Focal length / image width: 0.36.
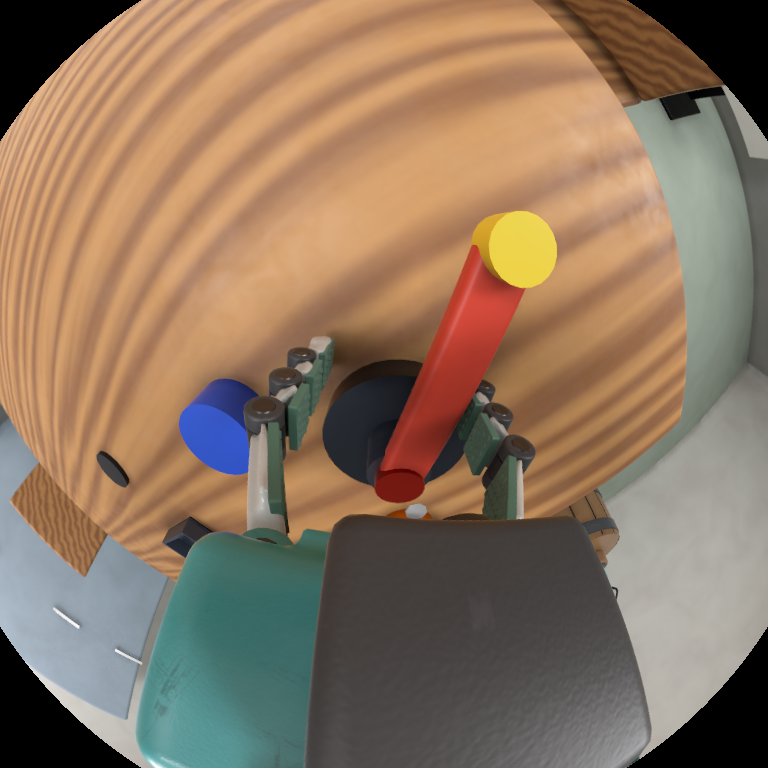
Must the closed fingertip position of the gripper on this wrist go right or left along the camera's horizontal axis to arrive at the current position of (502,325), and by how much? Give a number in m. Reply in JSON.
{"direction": "right", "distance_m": 0.045}

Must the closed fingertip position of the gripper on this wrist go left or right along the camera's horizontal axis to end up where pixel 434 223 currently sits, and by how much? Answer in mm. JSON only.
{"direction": "right", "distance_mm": 26}

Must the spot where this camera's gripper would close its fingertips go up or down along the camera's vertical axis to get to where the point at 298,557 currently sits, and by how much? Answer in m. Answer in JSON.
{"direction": "down", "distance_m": 0.031}

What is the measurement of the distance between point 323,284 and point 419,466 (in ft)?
0.379

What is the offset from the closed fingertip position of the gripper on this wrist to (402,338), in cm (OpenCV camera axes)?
(0.9, -2.5, 1.7)

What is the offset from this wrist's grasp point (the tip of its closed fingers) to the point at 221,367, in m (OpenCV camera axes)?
(-0.121, -0.009, 0.026)

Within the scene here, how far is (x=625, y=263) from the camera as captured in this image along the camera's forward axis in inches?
5.20

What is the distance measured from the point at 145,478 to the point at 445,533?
0.418m

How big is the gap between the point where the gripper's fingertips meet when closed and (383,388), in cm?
1.1

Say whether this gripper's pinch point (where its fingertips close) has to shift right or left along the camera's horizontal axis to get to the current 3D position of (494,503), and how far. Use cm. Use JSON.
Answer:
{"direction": "right", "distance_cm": 3.5}

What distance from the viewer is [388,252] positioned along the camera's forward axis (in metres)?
0.141

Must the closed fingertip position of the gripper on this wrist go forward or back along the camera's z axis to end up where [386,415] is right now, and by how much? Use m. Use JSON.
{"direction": "forward", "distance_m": 0.019}

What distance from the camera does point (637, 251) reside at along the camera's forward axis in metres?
0.126

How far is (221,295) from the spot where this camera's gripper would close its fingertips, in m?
0.121

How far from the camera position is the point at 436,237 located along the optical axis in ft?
0.447

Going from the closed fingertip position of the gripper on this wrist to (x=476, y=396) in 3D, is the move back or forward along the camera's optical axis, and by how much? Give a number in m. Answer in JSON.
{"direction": "back", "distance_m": 0.023}

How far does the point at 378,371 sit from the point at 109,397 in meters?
0.298

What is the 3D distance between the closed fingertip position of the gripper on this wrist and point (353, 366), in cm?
3.5

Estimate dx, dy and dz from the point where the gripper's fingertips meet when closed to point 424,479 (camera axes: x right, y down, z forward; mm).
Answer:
(22, 60, 5)

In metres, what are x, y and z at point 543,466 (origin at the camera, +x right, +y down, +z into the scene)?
(0.156, 0.081, 0.229)
